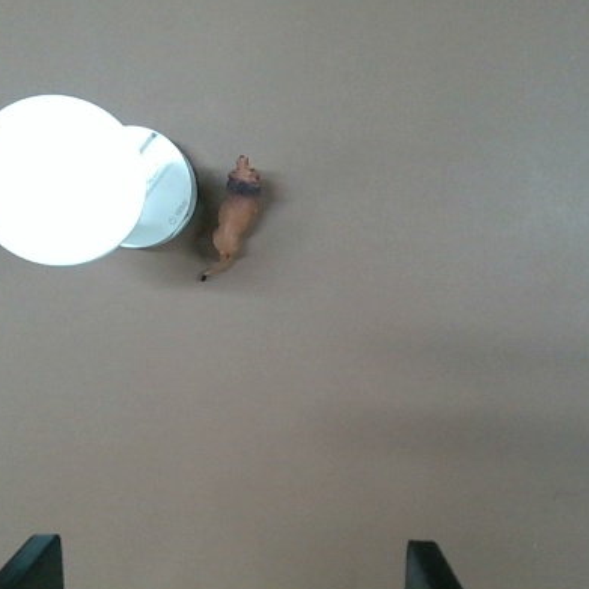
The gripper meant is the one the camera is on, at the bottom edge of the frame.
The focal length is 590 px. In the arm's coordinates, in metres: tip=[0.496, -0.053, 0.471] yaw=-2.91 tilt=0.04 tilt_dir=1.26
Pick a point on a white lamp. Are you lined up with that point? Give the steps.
White lamp: pixel (67, 184)
Going straight down, the gripper lands at: (271, 356)
Gap right in the image ≈ -0.131 m
Gap up in the image ≈ 0.148 m
Image right, in the arm's axes = (cos(yaw), sin(yaw)) = (cos(-2.91), sin(-2.91)) = (-0.973, -0.230)
Image up, in the arm's axes = (-sin(yaw), cos(yaw)) = (0.230, -0.973)
Move = gap right × image right + gap up × image up = -0.131 × (-0.973, -0.230) + 0.148 × (0.230, -0.973) = (0.162, -0.114) m
New position = tip + move = (0.496, -0.053) + (0.162, -0.114) = (0.658, -0.167) m
Length of the move = √(0.162² + (-0.114)²) = 0.198 m
Lined up (within 0.02 m)? 0.198 ≥ 0.02, so no
